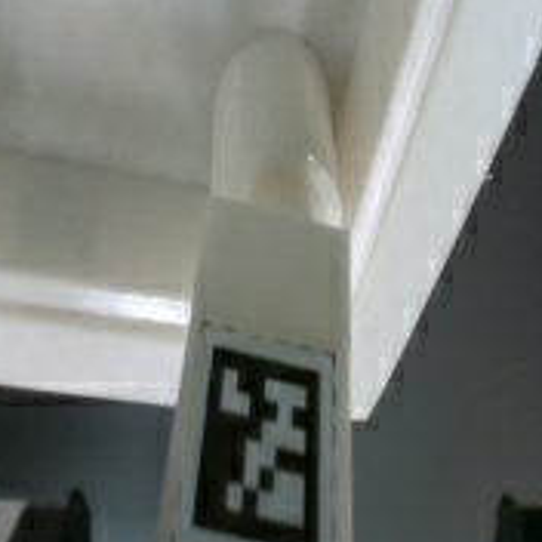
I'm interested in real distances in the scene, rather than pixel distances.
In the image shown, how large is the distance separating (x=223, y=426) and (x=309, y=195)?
0.136ft

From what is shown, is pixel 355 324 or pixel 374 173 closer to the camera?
pixel 374 173

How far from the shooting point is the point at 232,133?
0.121 metres

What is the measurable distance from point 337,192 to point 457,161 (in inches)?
1.09

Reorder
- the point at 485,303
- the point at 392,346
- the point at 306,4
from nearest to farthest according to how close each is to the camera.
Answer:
1. the point at 306,4
2. the point at 392,346
3. the point at 485,303

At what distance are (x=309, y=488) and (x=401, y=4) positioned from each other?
6.1 centimetres

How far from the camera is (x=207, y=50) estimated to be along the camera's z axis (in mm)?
129

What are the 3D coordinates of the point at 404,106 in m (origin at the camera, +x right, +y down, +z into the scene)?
(0.029, -0.020, 0.106)

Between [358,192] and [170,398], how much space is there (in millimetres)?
70

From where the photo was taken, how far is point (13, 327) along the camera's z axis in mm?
133

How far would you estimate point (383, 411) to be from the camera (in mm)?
223

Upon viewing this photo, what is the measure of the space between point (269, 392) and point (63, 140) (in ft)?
0.278

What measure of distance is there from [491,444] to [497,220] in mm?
100

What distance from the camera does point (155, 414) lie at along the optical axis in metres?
0.213

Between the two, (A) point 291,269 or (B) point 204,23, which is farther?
(B) point 204,23

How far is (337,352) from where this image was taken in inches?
3.67

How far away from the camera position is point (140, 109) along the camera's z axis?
0.445ft

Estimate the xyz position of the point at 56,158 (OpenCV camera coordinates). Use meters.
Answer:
(-0.062, -0.018, 0.140)

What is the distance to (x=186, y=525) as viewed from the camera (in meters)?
0.076

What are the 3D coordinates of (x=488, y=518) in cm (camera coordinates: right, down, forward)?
(12.5, 8.1, 28.4)

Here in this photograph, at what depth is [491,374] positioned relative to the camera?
214mm

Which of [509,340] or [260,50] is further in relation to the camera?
[509,340]

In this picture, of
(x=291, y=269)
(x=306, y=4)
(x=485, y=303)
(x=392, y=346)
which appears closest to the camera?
(x=291, y=269)
